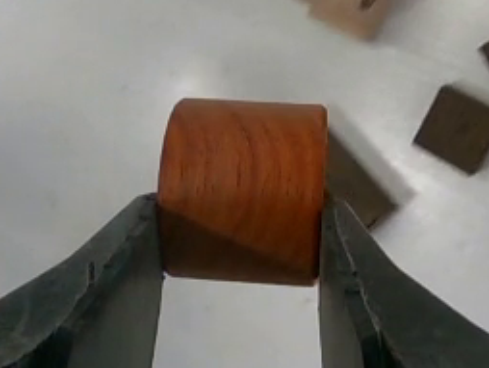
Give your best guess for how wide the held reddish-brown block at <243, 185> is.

32 mm

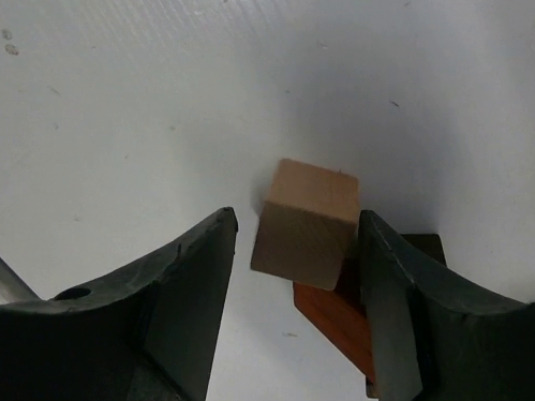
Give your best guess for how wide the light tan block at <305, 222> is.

31 mm

